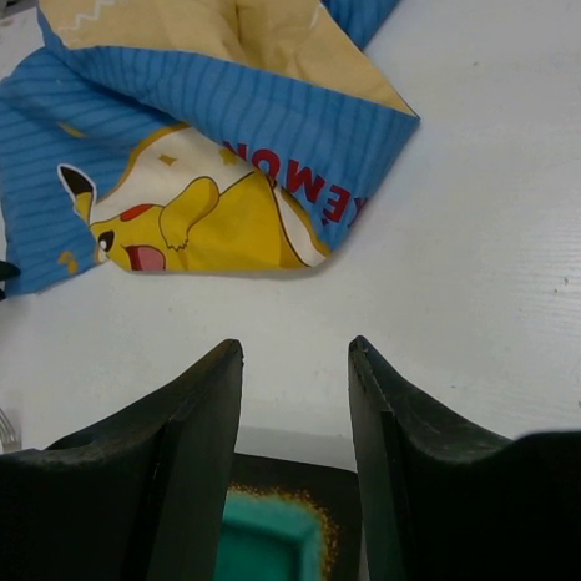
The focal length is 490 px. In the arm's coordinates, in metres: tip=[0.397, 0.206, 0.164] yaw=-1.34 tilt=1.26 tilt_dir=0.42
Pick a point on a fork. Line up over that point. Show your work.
Fork: pixel (8, 436)
Where the gripper would land: (429, 393)
Error right in the image ≈ -0.375 m
Error up in the image ≈ -0.016 m
Image right, in the arm's axes = (cos(yaw), sin(yaw)) = (cos(-1.34), sin(-1.34)) = (0.229, -0.973)
Image up, in the arm's axes = (-sin(yaw), cos(yaw)) = (0.973, 0.229)
Move = error right × image right + error up × image up = -0.375 × (0.229, -0.973) + (-0.016) × (0.973, 0.229) = (-0.101, 0.361) m
Target = tip + move = (0.397, 0.206) + (-0.101, 0.361) = (0.296, 0.567) m
Distance to move = √((-0.101)² + 0.361²) = 0.375 m
Lined up before moving (within 0.02 m)? 0.375 ≥ 0.02, so no
